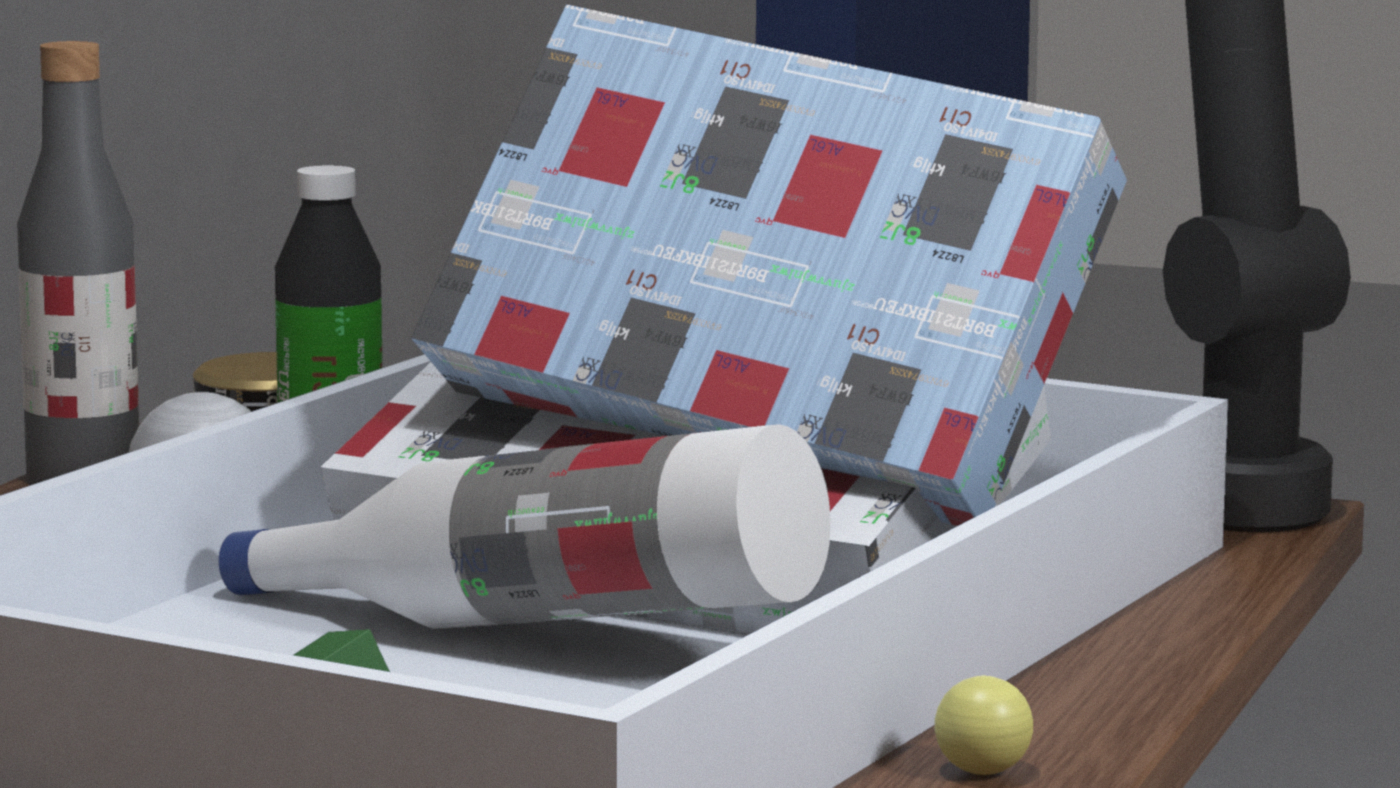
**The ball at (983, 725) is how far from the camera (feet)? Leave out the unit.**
5.0

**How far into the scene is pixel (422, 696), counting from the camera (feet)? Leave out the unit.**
4.6

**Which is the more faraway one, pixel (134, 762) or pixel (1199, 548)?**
pixel (1199, 548)

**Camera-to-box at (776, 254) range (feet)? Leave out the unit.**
5.7

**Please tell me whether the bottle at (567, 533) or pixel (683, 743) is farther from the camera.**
bottle at (567, 533)

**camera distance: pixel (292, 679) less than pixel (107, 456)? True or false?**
True

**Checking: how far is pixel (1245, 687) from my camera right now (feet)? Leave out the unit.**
5.6

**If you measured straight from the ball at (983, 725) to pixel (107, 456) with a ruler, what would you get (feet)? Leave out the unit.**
2.1

